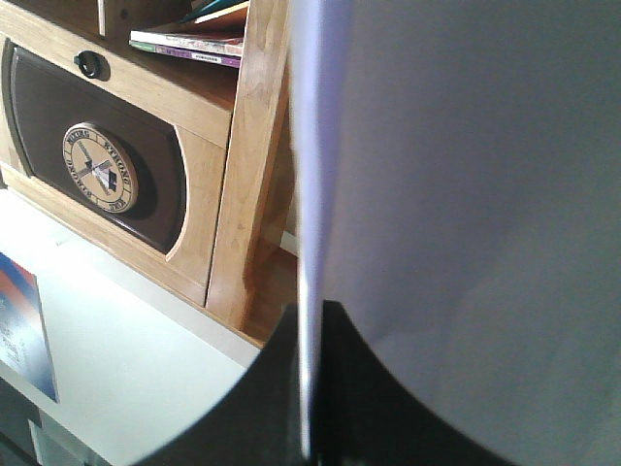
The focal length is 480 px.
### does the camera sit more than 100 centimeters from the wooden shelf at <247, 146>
no

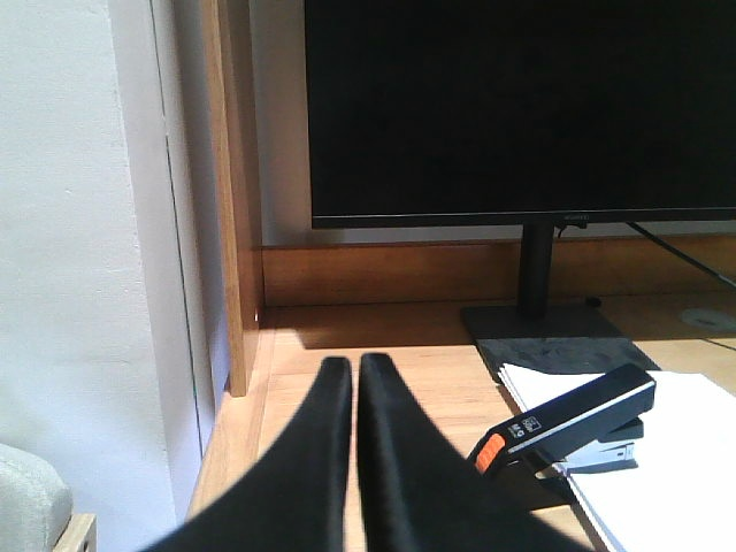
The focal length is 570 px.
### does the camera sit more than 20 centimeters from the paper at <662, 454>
yes

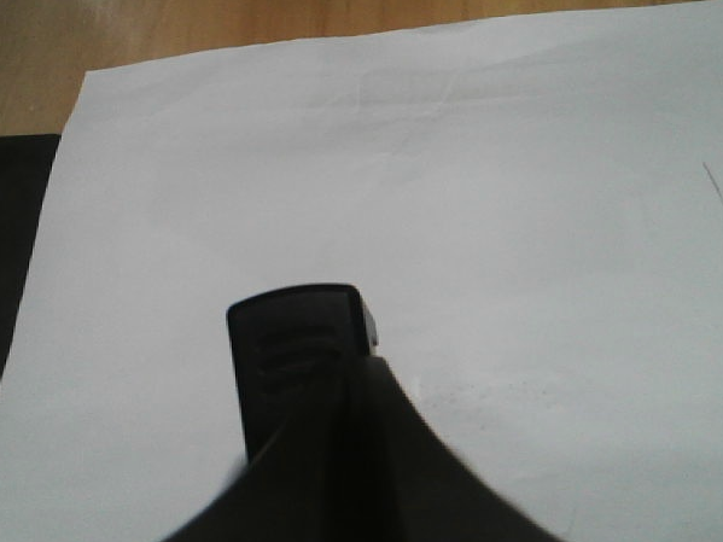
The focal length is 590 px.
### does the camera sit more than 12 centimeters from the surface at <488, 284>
yes

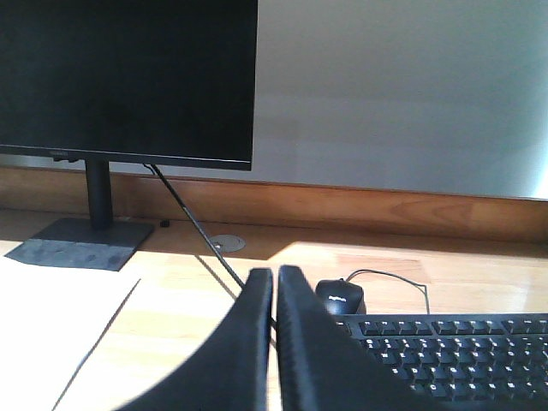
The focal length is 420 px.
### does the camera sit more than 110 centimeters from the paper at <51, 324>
no

